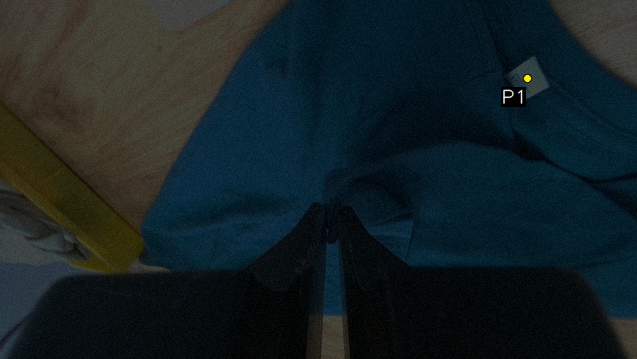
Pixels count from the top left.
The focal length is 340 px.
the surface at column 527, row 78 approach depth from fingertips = 39 mm.
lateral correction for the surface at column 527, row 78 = Right by 83 mm.
